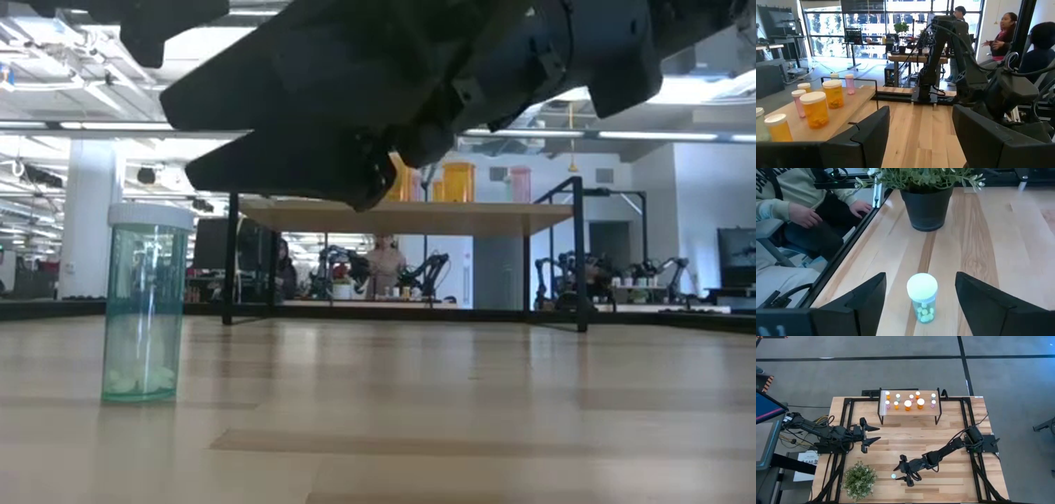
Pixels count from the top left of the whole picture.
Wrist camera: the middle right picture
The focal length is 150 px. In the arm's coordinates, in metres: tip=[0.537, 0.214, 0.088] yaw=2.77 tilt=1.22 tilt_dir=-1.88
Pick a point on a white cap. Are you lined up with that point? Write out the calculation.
White cap: at (922, 296)
Spot straight below the gripper: (924, 296)
Offset right in the image ≈ -0.001 m
Offset up in the image ≈ 0.000 m
Image right, in the arm's axes = (cos(yaw), sin(yaw)) = (cos(2.77), sin(2.77)) = (-0.932, 0.363)
Image up, in the arm's axes = (-sin(yaw), cos(yaw)) = (-0.363, -0.932)
Move = offset right · image right + offset up · image up = -0.001 · (-0.932, 0.363) + 0.000 · (-0.363, -0.932) = (0.001, 0.000) m
New position = tip + move = (0.537, 0.214) + (0.001, 0.000) = (0.538, 0.214) m
Distance to move = √(0.001² + 0.000²) = 0.001 m
Lined up (within 0.02 m)? 0.001 < 0.02, so yes
